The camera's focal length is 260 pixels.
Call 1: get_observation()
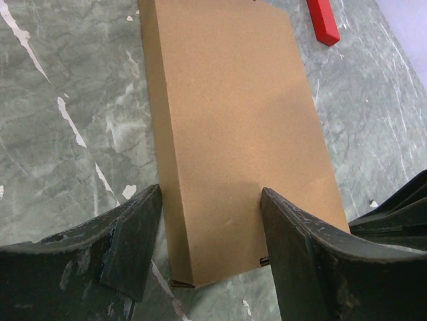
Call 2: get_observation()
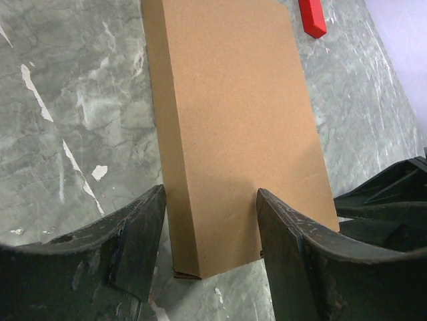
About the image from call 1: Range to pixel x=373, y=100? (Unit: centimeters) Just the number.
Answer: 35.3
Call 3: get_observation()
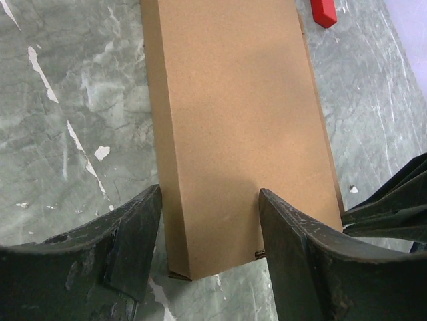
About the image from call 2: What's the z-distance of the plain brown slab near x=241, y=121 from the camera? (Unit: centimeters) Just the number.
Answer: 16.1
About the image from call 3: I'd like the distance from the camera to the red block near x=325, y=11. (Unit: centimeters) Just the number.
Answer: 30.0
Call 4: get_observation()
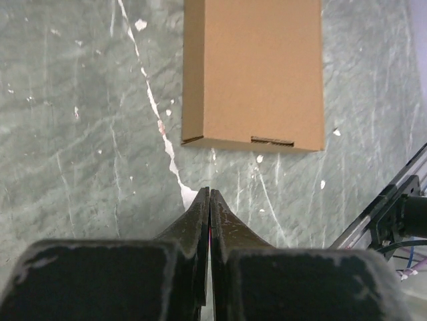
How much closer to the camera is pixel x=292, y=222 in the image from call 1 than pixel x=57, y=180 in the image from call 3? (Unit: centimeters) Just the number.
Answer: 2.6
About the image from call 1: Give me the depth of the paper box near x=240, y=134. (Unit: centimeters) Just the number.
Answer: 15.9
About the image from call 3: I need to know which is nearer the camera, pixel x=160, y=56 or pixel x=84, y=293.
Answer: pixel x=84, y=293
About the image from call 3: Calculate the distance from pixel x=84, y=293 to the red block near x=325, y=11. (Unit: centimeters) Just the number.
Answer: 35.3
